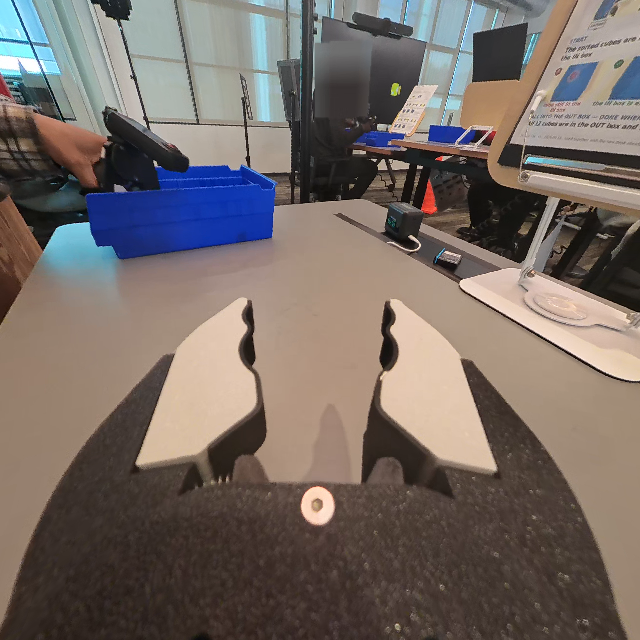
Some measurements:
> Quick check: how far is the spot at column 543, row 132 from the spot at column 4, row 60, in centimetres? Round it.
about 522 cm
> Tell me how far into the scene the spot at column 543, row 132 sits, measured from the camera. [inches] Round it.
about 12 in
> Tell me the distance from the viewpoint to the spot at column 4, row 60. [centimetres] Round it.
about 292 cm
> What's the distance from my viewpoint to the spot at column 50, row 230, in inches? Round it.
about 74 in
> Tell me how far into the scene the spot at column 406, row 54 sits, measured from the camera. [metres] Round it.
about 3.76 m
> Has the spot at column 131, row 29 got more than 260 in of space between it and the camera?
no
